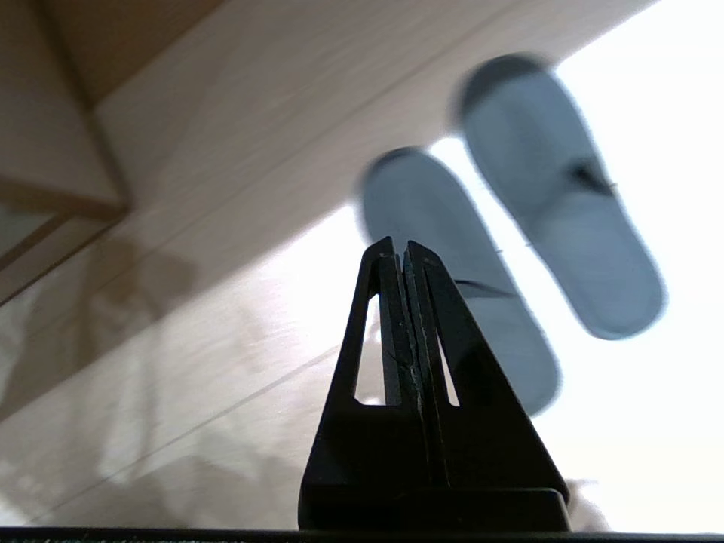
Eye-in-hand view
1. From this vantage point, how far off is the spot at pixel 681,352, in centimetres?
Somewhere near 41.8 cm.
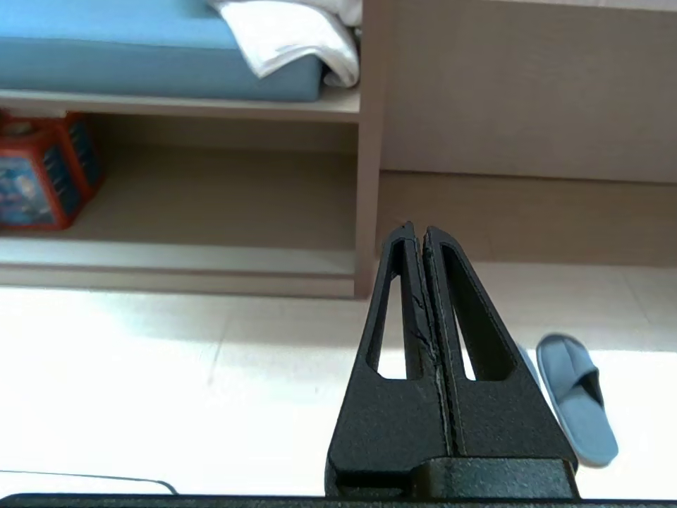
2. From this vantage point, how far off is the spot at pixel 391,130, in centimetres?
Somewhere near 128.8 cm.
